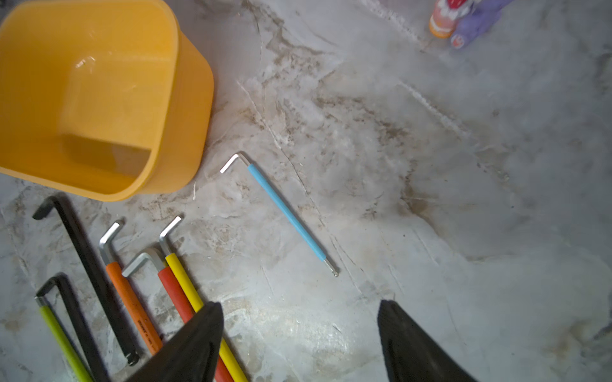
(1) How far should the end effector advance along its axis to be level with the shallow yellow-orange plastic storage box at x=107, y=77 (inches)?
Solution: 9.1
(2) How much up or down, in gripper terms, separates the jaws' aim from the shallow yellow-orange plastic storage box (inches)?
Solution: 3.4 up
(3) How far does the shallow yellow-orange plastic storage box sit to either side of the jaws (inches)?
Solution: 9.6 left
